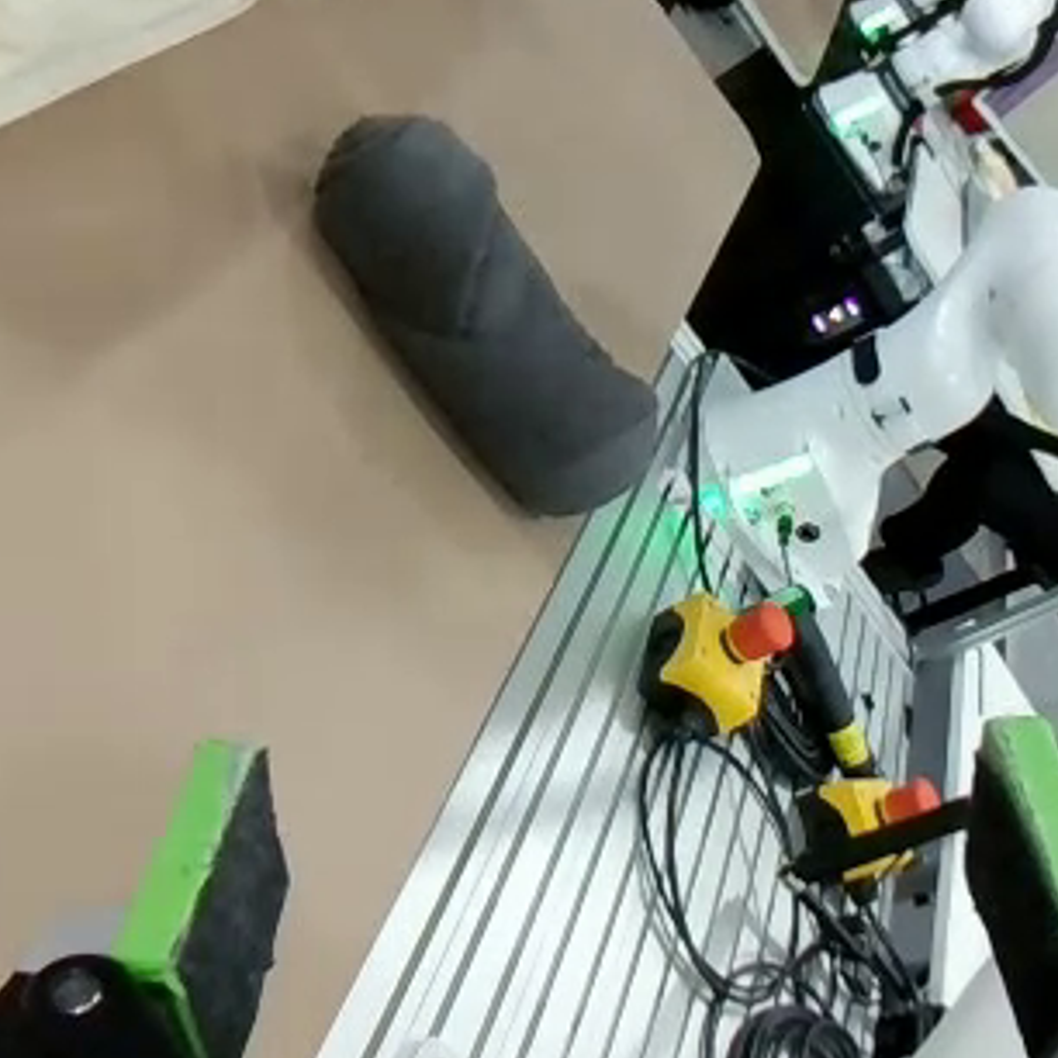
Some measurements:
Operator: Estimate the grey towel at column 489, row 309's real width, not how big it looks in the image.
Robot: 8.2 centimetres
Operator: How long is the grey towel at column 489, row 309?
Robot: 20.8 centimetres
